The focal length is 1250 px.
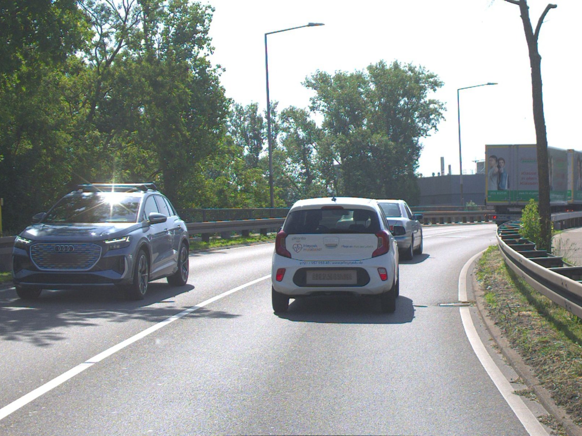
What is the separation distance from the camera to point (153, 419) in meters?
8.59

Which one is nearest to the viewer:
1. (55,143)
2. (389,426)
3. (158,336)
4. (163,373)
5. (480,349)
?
(389,426)

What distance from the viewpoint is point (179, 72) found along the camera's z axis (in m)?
38.1

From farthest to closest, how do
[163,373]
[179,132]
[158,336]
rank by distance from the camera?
[179,132] > [158,336] > [163,373]

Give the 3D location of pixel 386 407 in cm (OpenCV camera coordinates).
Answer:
(69, 136, 897)

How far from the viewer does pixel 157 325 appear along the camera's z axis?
14.6m

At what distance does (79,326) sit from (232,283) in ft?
22.3

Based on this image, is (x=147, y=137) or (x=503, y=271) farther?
(x=147, y=137)

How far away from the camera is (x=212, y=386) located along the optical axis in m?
10.0

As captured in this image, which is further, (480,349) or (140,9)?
(140,9)

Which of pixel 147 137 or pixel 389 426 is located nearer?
pixel 389 426

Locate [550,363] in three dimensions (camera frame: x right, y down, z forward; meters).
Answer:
(2.17, 1.21, 10.38)

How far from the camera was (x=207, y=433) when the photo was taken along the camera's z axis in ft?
26.3

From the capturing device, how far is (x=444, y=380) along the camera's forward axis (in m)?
10.3

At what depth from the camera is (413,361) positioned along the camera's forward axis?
37.5ft

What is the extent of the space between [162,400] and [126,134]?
37463 millimetres

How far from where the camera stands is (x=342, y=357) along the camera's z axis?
11.7 m

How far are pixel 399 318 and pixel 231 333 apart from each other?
251 centimetres

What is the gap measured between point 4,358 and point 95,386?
1.89m

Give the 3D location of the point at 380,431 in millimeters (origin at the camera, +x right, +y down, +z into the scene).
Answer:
(584, 1387, 8138)

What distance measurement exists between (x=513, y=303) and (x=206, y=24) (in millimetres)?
31351

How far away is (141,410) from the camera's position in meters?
8.93

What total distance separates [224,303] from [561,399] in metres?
8.94
